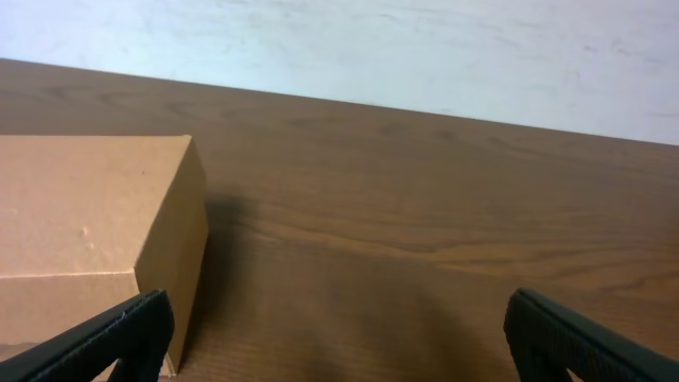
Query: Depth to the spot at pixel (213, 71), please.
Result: Its depth is about 573 mm.
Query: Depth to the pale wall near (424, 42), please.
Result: Its depth is about 501 mm.
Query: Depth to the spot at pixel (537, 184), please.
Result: Its depth is about 430 mm.
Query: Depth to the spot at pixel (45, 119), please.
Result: Its depth is about 457 mm.
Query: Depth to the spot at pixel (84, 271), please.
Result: Its depth is about 150 mm.
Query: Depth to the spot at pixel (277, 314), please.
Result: Its depth is about 256 mm.
